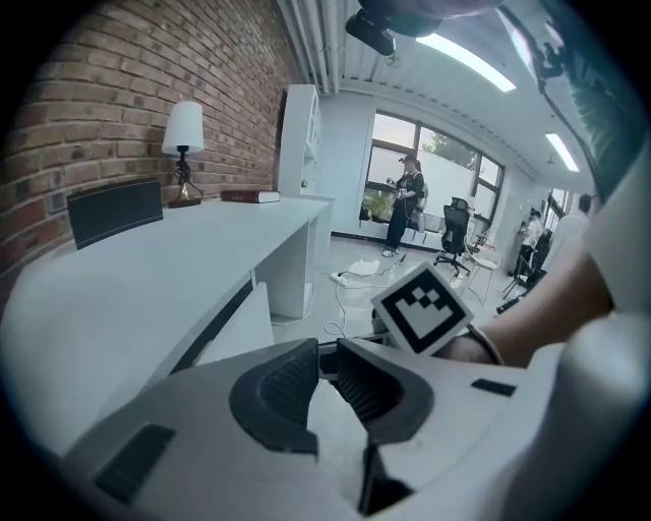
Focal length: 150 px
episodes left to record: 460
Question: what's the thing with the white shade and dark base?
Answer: It's a table lamp.

Question: Distance of the book at (x=249, y=196) from the lens? Give it in cm.
Answer: 54 cm

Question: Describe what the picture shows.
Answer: A wrist or gripper camera view with black gripper jaws in front, a long white desk along a brick wall, a black-and-white marker by someone's arm, and people and chairs near windows in the back.

Question: How far do you reckon pixel (x=418, y=250) is from the book at (x=249, y=196)? Give it in cm.
Answer: 322 cm

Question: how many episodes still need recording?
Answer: 460 episodes

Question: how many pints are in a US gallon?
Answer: There are 8 pints in a US gallon.

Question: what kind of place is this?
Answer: An indoor office or lab-like room

